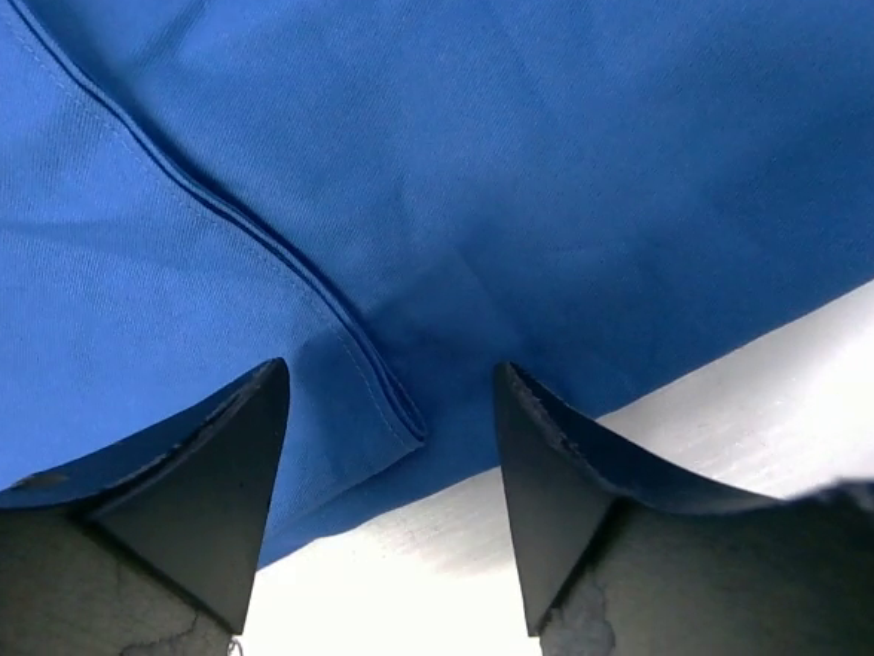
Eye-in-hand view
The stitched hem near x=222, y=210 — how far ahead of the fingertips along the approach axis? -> 0.029m.
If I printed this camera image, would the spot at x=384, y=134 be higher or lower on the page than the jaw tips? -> Higher.
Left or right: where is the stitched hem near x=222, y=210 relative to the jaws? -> Left.
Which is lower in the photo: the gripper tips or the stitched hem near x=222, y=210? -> The gripper tips.
